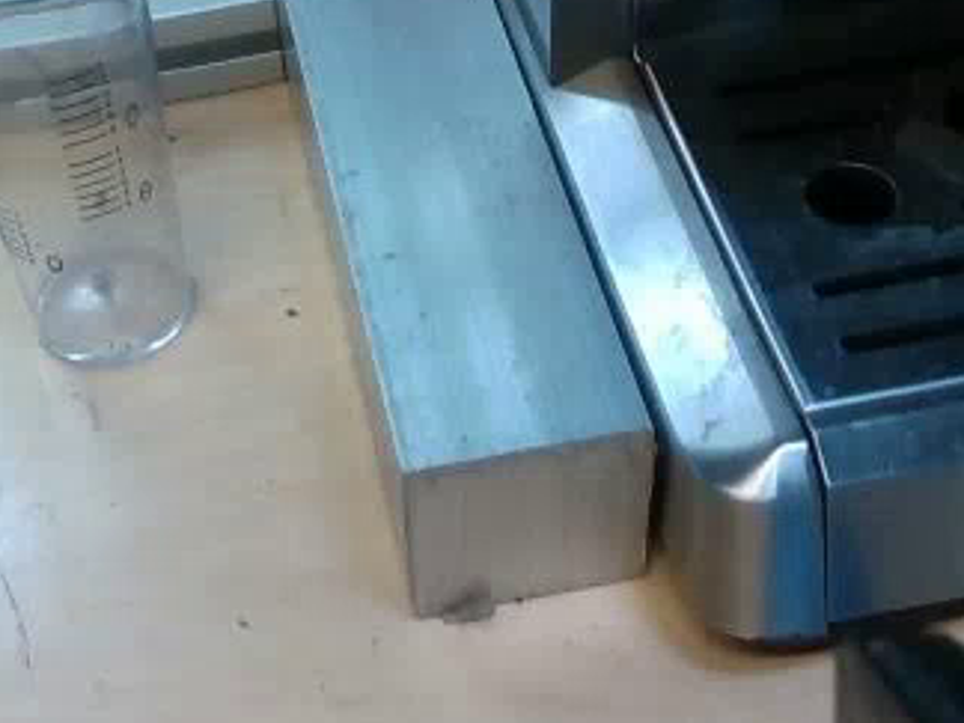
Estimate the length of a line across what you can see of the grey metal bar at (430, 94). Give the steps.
Actual size ≈ 5.0 cm
Edge pixels: (311, 123), (519, 74)
Size in pixels = sqrt((519 - 311)^2 + (123 - 74)^2) = 214 px
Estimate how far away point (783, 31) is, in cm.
41.5
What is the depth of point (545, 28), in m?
0.41
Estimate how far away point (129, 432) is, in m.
0.43
